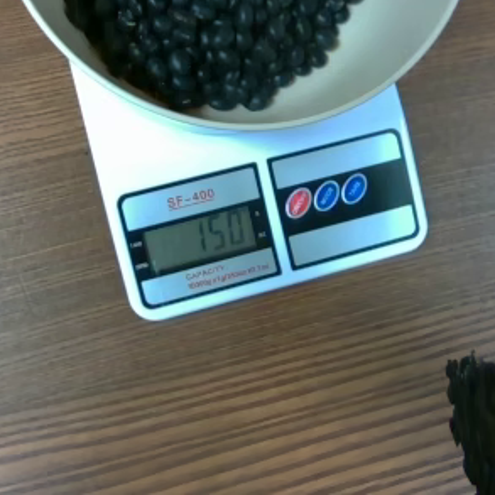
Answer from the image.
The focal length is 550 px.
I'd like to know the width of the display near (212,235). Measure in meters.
0.02 meters
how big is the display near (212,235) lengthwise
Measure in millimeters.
50 millimeters
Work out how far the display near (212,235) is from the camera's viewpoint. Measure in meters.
0.26 meters
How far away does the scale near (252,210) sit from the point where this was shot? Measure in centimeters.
26 centimeters
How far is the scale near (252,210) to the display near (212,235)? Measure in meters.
0.02 meters
